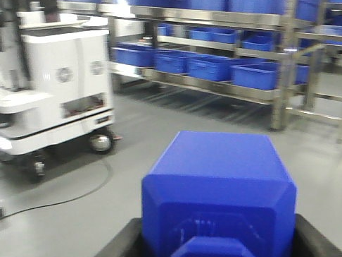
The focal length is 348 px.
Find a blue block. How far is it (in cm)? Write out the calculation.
Position in the image: (217, 209)
Opposite edges: (141, 224), (294, 231)
Size in pixels = sqrt((294 - 141)^2 + (231 - 224)^2) = 153 px
Real size: about 4.8 cm
Distance from the camera = focal length * real size / size in pixels = 348 * 4.8 / 153 = 10.9 cm
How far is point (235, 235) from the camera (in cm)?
10.2
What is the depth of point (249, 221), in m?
0.102
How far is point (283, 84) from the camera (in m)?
2.757
